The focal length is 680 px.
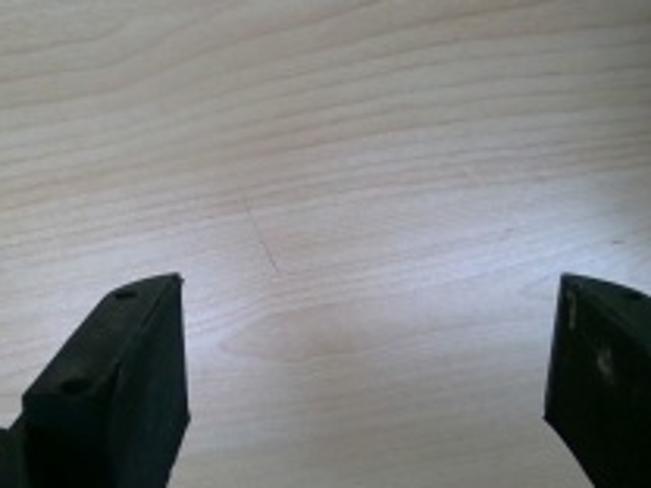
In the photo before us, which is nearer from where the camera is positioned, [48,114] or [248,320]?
[48,114]

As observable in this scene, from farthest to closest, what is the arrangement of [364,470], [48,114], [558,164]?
[364,470]
[558,164]
[48,114]

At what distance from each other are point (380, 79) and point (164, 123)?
0.275 feet

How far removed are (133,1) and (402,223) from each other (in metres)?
0.131

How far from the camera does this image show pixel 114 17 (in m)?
0.251

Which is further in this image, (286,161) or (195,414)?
(195,414)

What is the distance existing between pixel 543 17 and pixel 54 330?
0.228m

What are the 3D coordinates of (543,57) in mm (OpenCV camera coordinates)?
(83, -71, 267)

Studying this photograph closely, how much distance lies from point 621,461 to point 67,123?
23.2 cm

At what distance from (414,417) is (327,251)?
0.086m

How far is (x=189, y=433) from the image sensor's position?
290 mm

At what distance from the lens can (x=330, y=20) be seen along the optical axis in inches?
10.14

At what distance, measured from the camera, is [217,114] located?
0.261 meters

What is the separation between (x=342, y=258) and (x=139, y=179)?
0.283ft

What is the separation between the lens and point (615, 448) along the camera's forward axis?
0.084 m

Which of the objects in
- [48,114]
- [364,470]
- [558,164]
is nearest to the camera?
[48,114]

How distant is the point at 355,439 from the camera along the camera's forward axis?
0.976 feet

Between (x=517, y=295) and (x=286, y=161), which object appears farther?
(x=517, y=295)

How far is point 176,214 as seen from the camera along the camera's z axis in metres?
0.269

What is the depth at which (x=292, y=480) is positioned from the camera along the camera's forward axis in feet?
0.983

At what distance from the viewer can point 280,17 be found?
0.256 m

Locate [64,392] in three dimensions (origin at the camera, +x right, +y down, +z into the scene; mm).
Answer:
(-27, 15, 68)

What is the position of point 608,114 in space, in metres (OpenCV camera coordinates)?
(0.111, -0.051, 0.274)
